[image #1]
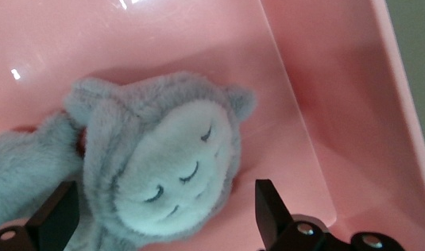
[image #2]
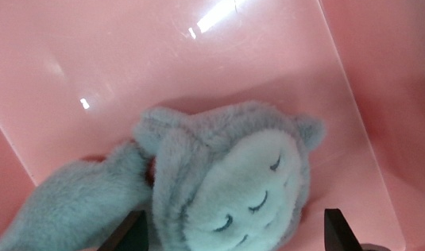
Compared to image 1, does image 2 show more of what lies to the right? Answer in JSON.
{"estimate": "no"}
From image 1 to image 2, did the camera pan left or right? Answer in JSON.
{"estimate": "left"}
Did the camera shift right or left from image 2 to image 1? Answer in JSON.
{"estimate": "right"}
